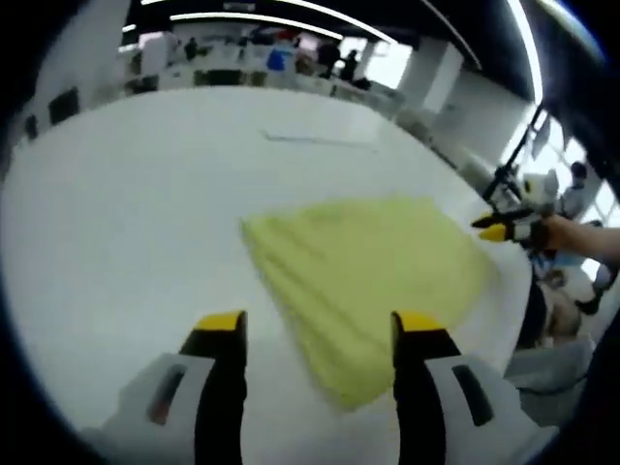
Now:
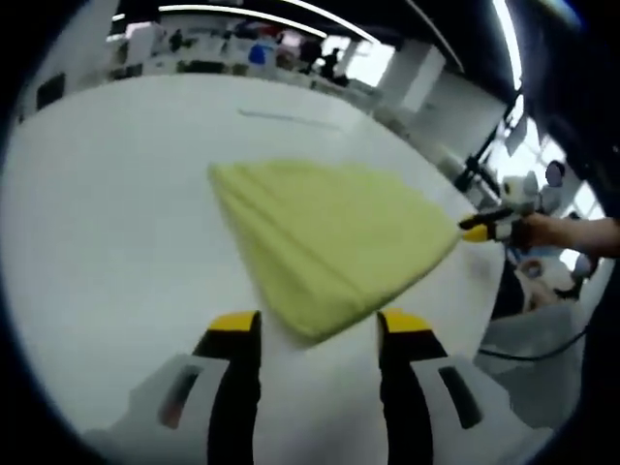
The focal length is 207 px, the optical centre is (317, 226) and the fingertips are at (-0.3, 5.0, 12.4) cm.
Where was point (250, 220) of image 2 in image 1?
[283, 285]
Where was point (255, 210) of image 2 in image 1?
[286, 271]
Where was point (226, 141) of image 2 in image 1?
[253, 181]
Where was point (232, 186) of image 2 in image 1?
[266, 248]
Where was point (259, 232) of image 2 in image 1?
[292, 298]
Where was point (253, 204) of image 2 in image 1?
[285, 265]
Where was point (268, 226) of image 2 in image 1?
[300, 288]
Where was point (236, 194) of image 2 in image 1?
[270, 256]
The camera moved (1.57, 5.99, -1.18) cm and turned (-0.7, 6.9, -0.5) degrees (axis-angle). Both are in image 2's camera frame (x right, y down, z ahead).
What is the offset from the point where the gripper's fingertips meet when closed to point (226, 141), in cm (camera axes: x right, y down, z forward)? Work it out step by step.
In image 1: (253, 181)
Lens distortion: too large to triangulate
Depth by eye ≈ 27.3 cm
Right of the camera ≈ -13.9 cm
Down from the camera ≈ -12.9 cm
Offset = (right, down, depth) - fingertips = (-13.9, -12.9, 27.3) - (-0.3, 5.0, 12.4) = (-13.6, -17.9, 14.9) cm
Between the fingers? no
